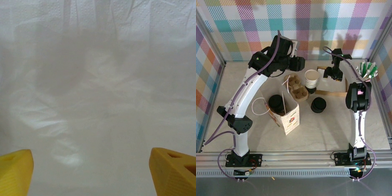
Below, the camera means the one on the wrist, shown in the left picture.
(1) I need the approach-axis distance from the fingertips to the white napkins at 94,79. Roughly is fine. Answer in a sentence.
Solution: In the gripper's forward direction, the gap from the tips to the white napkins at 94,79 measures 5 centimetres.
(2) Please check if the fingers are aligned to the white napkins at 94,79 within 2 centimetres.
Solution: No
